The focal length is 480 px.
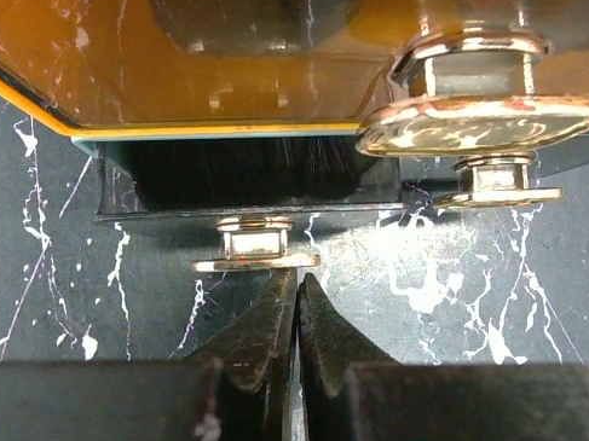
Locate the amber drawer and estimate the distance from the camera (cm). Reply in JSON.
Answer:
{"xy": [107, 29], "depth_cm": 6.8}

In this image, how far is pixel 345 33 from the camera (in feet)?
0.23

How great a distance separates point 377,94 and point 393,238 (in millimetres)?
111

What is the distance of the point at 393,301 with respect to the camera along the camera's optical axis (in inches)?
7.46

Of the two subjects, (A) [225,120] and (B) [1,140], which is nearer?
(A) [225,120]

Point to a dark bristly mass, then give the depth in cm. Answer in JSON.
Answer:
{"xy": [240, 167], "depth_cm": 13.0}

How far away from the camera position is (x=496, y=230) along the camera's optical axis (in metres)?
0.20

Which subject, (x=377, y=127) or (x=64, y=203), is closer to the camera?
(x=377, y=127)

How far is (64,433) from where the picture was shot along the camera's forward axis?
3.1cm

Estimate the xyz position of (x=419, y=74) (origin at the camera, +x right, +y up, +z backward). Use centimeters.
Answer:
(1.9, 2.2, -7.1)

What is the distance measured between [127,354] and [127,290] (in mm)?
24

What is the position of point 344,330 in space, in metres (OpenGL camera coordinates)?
(0.010, -0.022, -0.096)

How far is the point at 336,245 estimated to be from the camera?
0.19 metres

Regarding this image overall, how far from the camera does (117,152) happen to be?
0.392ft

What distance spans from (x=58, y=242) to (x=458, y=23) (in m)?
0.17

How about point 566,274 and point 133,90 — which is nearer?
point 133,90

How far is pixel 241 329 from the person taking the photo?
0.316 feet

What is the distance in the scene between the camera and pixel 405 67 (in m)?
0.07

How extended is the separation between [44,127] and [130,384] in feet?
0.60
